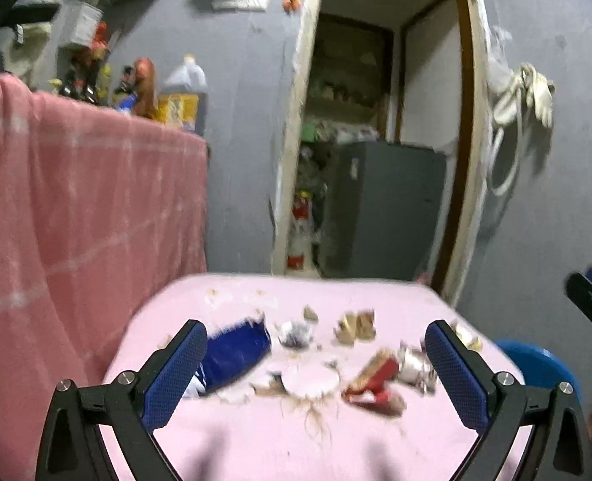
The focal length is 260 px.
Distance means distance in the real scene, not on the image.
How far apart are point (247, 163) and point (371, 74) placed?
5.774 feet

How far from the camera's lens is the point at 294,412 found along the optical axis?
0.17 meters

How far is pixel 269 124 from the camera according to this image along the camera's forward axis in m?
0.69

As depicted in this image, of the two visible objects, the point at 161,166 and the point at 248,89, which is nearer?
the point at 161,166

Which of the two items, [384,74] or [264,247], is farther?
[384,74]

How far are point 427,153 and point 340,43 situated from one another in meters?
1.38

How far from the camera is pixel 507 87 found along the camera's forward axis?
0.57 metres

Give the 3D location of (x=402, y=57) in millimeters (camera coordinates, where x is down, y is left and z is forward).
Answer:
(-1512, -831, 1587)

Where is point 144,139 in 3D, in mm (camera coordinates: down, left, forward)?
(-133, 199, 278)

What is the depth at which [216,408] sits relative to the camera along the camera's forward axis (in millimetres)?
164

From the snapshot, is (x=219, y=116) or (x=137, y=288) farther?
(x=219, y=116)

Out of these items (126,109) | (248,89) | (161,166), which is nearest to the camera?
(161,166)

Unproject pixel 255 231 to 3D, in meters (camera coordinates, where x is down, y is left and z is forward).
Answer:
(-0.028, 0.120, 0.766)

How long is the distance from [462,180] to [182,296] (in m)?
1.04

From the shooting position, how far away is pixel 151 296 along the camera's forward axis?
1.177 feet

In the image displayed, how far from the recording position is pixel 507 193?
0.75 metres

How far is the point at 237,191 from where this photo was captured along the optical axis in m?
0.72

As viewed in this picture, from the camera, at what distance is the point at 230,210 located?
73.6cm

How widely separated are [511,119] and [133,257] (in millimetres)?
1103

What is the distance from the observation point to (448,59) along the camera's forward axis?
105.0cm

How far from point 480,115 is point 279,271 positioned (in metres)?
0.97

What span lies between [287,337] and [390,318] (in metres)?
0.15

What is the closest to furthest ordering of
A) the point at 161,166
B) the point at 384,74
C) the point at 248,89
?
the point at 161,166 → the point at 248,89 → the point at 384,74
